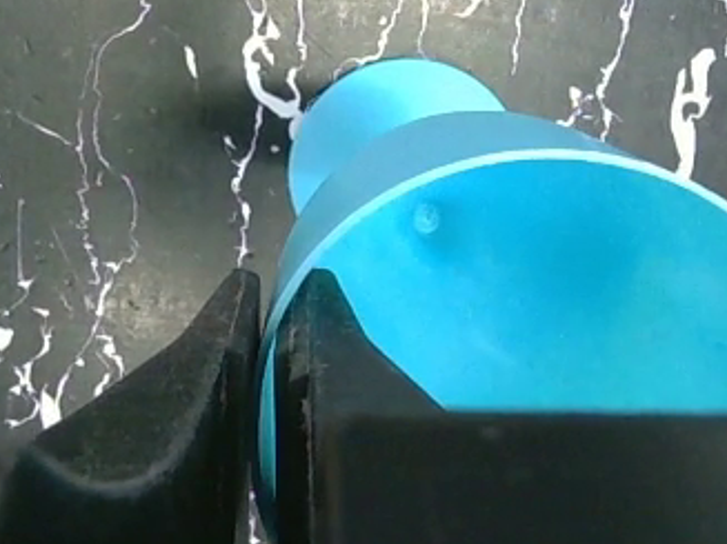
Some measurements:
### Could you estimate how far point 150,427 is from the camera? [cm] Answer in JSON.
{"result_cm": 8}

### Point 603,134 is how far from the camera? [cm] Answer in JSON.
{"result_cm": 29}

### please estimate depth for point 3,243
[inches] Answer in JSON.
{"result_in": 11}

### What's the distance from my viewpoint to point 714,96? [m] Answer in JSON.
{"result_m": 0.30}

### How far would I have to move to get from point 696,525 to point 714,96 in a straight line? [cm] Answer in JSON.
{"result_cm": 29}

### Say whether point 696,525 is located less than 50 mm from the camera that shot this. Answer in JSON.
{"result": true}

